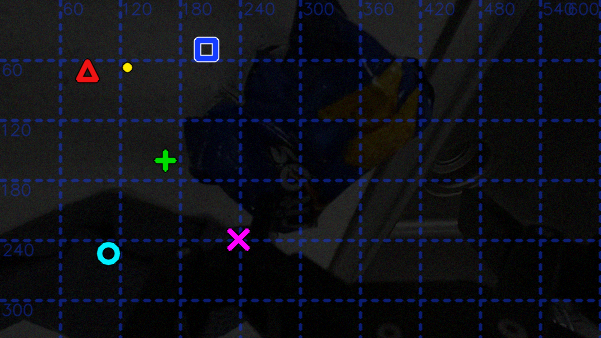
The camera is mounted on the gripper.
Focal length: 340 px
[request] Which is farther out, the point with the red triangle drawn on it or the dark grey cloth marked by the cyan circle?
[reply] The dark grey cloth marked by the cyan circle.
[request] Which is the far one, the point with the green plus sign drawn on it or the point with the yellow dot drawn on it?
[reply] The point with the green plus sign drawn on it.
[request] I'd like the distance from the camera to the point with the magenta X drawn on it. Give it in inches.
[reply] 4.5 in.
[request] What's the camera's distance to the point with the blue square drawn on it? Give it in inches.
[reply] 6.8 in.
